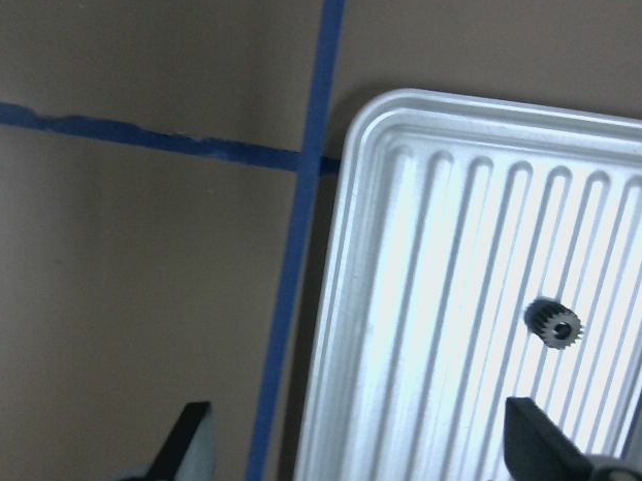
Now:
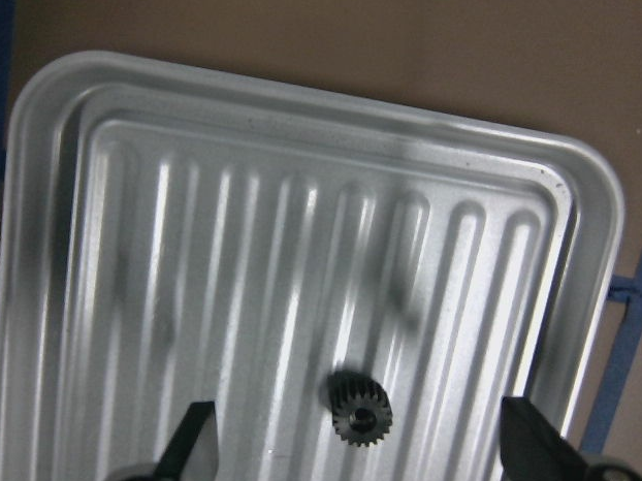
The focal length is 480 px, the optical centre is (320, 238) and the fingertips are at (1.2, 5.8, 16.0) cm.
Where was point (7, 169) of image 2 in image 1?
[346, 171]
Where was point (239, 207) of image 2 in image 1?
[478, 189]
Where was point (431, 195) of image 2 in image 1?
[611, 173]
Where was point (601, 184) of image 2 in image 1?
out of view
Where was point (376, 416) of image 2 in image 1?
[572, 327]
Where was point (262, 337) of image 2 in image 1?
[486, 279]
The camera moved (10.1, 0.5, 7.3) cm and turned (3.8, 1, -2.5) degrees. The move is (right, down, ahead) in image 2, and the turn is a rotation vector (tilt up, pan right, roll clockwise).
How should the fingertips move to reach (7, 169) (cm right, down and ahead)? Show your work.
In image 1: (346, 171)
Lens distortion: small
Corrected for the turn = (346, 171) rotated by (-3.8, -1, 2.5) degrees = (340, 204)
Shift in x = 340 - 7 = 333 px
Pixels from centre = 340 - 320 = 20 px
Depth = (focal length · move right - pixels from centre · move ahead) / shift = (480 · 10.1 - 20 · 7.3) / 333 = (4848 - 146) / 333 = 4702 / 333 = 14.1 cm
Right of the camera = (x - centre x) · depth / focal length = (7 - 320) · 14.1 / 480 = -9.2 cm
Down from the camera = (y - centre y) · depth / focal length = (169 - 238) · 14.1 / 480 = -2.0 cm
Offset = (right, down, depth) - fingertips = (-9.2, -2.0, 14.1) - (1.2, 5.8, 16.0) = (-10.4, -7.8, -1.9) cm
If I closed now, would that point be between the fingertips? no
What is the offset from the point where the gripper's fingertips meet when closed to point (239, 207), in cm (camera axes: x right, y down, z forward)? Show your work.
In image 1: (478, 189)
Lens distortion: small
Corrected for the turn = (478, 189) rotated by (-3.8, -1, 2.5) degrees = (469, 228)
Shift in x = 469 - 239 = 230 px
Pixels from centre = 469 - 320 = 149 px
Depth = (focal length · move right - pixels from centre · move ahead) / shift = (480 · 10.1 - 149 · 7.3) / 230 = (4848 - 1087.7) / 230 = 3760.3 / 230 = 16.3 cm
Right of the camera = (x - centre x) · depth / focal length = (239 - 320) · 16.3 / 480 = -2.8 cm
Down from the camera = (y - centre y) · depth / focal length = (207 - 238) · 16.3 / 480 = -1.1 cm
Offset = (right, down, depth) - fingertips = (-2.8, -1.1, 16.3) - (1.2, 5.8, 16.0) = (-4.0, -6.9, 0.3) cm
If I closed now, would that point be between the fingertips? no
